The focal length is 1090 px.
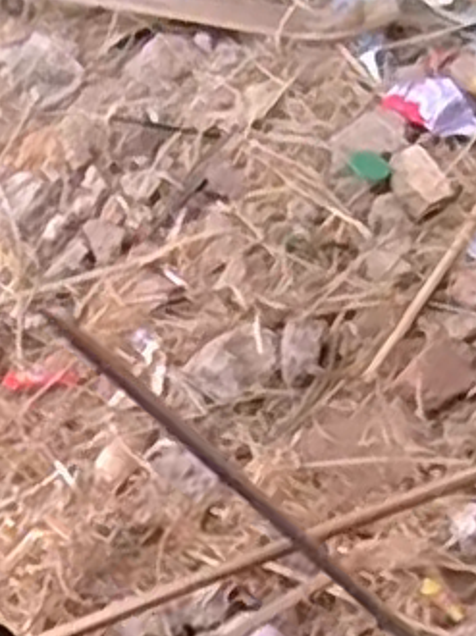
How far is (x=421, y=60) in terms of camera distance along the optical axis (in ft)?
4.142

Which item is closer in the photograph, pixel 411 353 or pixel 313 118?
pixel 411 353

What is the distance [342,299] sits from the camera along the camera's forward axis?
1029 millimetres

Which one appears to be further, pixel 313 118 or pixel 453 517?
pixel 313 118

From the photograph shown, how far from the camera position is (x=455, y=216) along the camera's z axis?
109.8 cm

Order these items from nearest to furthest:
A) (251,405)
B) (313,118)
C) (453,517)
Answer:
(453,517)
(251,405)
(313,118)

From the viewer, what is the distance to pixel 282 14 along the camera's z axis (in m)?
1.298

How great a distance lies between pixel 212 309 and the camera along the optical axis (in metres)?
1.027

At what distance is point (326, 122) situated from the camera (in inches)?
47.69

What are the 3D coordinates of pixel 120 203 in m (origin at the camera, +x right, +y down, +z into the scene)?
(-0.119, -0.114, 1.130)

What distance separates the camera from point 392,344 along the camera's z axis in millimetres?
984

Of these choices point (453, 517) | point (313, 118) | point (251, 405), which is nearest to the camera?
point (453, 517)

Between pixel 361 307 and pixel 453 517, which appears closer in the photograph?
pixel 453 517

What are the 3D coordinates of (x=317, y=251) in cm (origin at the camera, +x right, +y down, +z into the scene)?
(7.7, -6.3, 107.5)

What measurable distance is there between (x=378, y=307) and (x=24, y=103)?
0.475 m

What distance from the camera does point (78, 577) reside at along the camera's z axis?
833 millimetres

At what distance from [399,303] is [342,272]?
0.065 m

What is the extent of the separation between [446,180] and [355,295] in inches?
7.00

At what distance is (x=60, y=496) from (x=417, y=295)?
381 mm

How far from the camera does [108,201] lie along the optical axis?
1131 millimetres

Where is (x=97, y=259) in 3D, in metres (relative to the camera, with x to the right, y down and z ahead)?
(-0.137, -0.056, 1.084)

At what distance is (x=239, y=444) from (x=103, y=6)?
2.155ft

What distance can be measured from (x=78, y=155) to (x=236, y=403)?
366mm
